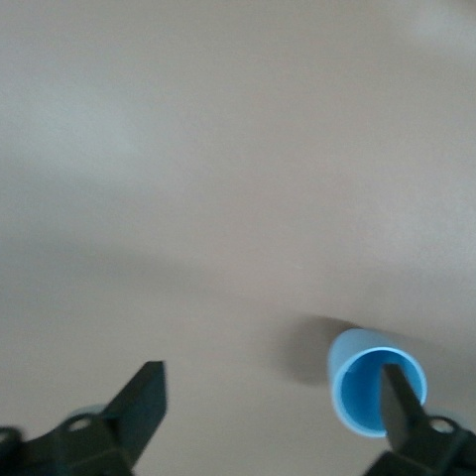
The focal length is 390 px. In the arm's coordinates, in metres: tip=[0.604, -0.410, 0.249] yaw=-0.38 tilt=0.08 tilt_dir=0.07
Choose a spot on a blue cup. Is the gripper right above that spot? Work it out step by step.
Blue cup: pixel (358, 352)
Going straight down, the gripper lands at: (271, 288)
Offset right in the picture ≈ 0.071 m
Offset up in the picture ≈ -0.040 m
Picture right, in the arm's axes = (cos(yaw), sin(yaw)) = (cos(-0.38), sin(-0.38)) = (0.929, -0.371)
Picture up, in the arm's axes = (-sin(yaw), cos(yaw)) = (0.371, 0.929)
Move = offset right * picture right + offset up * picture up = 0.071 * (0.929, -0.371) + (-0.040) * (0.371, 0.929) = (0.051, -0.064) m
Goal = tip + move = (0.604, -0.410) + (0.051, -0.064) = (0.655, -0.474) m
Distance to move = sqrt(0.051^2 + (-0.064)^2) = 0.082 m
Lined up (within 0.02 m)? 0.082 >= 0.02, so no
